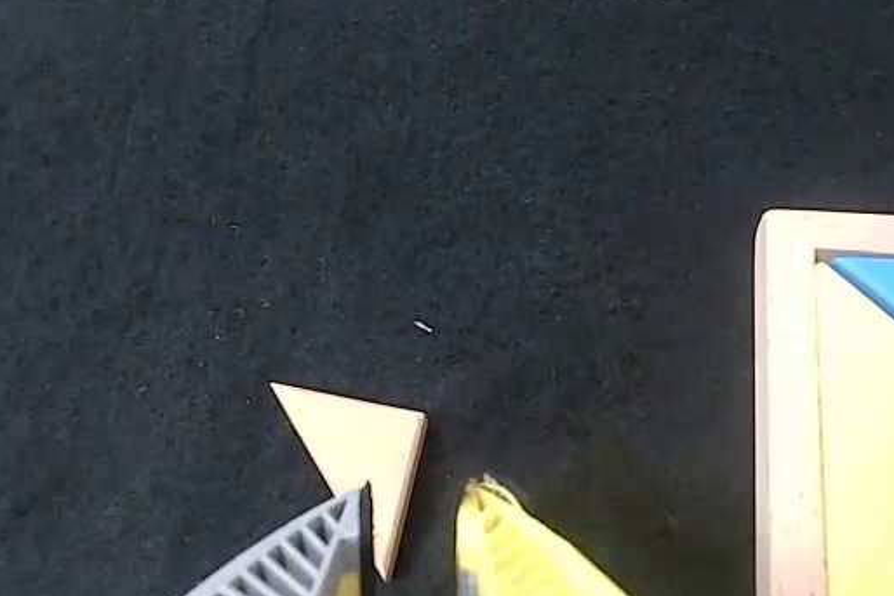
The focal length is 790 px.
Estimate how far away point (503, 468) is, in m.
0.16
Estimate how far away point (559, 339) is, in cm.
17.2
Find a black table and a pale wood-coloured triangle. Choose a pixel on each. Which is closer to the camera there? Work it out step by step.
Black table: at (133, 174), depth ≈ 20.6 cm
Pale wood-coloured triangle: at (360, 437), depth ≈ 16.4 cm
Depths: 16.4 < 20.6
Closer to the camera: pale wood-coloured triangle
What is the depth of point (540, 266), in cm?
17.9
